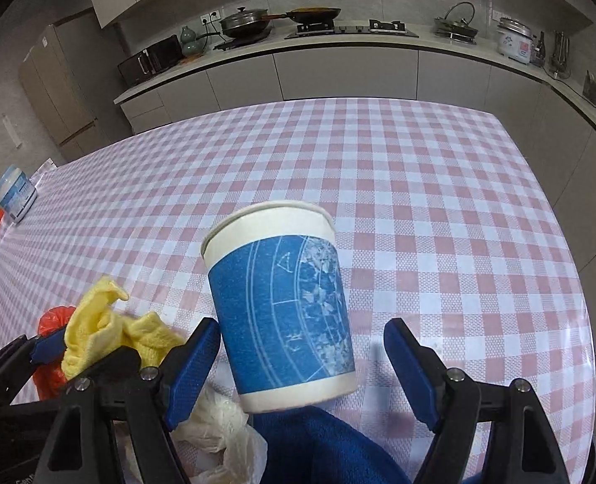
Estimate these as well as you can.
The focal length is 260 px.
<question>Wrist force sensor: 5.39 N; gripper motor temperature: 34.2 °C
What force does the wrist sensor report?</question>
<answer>5.39 N</answer>
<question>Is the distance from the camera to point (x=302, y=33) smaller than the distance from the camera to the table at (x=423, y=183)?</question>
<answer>No.</answer>
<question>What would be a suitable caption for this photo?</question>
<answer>A paper cup above a checked tablecloth</answer>
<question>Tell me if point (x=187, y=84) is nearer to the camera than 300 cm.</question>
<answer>Yes.</answer>
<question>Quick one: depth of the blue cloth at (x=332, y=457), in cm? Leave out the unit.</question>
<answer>8.5</answer>
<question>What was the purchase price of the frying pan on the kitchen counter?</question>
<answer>The price of the pan cannot be determined from the photo.</answer>
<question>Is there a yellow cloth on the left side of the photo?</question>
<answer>Yes, there is.</answer>
